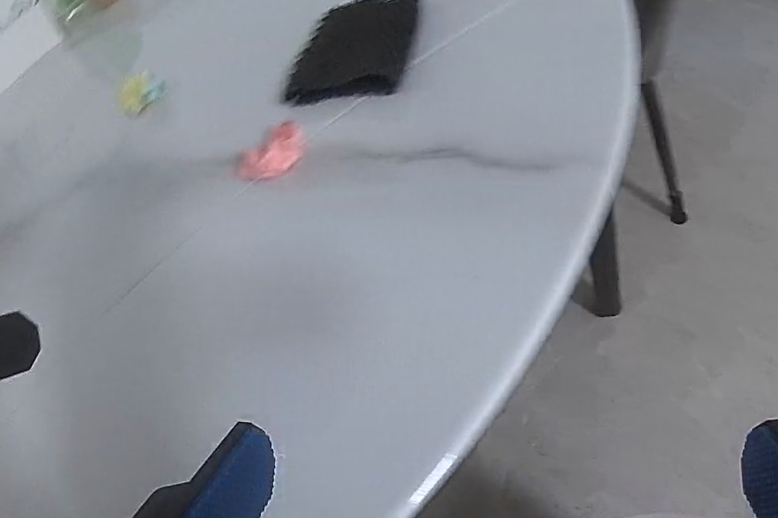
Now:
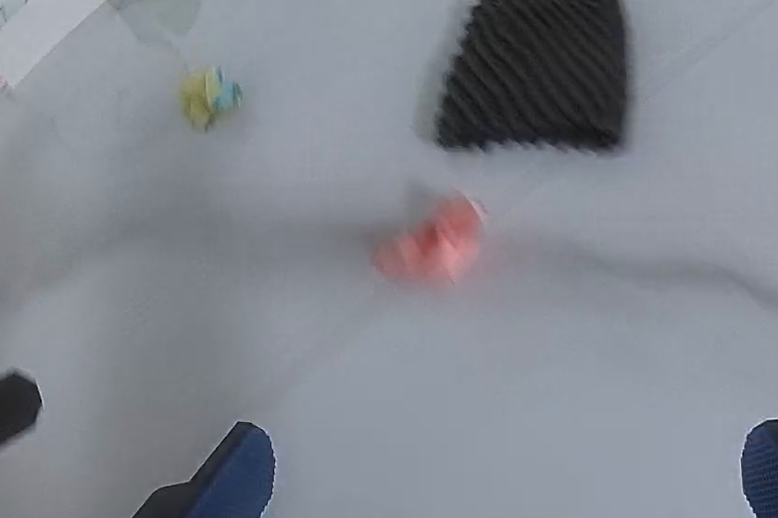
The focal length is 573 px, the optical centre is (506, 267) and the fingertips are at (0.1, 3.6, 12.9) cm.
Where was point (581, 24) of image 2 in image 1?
[389, 17]
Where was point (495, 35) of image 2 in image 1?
[332, 31]
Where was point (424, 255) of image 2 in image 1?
[263, 158]
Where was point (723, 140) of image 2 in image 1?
[473, 77]
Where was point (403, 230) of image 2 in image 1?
[258, 153]
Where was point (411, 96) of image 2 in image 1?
[277, 79]
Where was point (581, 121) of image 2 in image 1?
[372, 72]
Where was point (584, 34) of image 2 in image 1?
[389, 23]
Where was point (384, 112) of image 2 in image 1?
[258, 90]
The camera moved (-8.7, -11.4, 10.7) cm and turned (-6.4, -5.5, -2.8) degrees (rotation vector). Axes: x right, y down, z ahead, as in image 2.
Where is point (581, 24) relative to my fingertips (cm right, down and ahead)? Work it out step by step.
Match in image 1: (389, 17)
Lens distortion: too large to triangulate
Depth by eye: about 29.1 cm
Right of the camera: about 4.1 cm
Down from the camera: about -13.3 cm
From the fingertips = (right, down, depth) - fingertips = (4.1, -13.3, 29.1) - (0.1, 3.6, 12.9) = (4.0, -16.9, 16.2) cm
Between the fingers? no
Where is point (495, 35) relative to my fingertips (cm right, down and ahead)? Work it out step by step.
Match in image 1: (332, 31)
Lens distortion: too large to triangulate
Depth by eye: about 30.7 cm
Right of the camera: about -0.7 cm
Down from the camera: about -13.2 cm
From the fingertips = (right, down, depth) - fingertips = (-0.7, -13.2, 30.7) - (0.1, 3.6, 12.9) = (-0.8, -16.8, 17.8) cm
Between the fingers? no
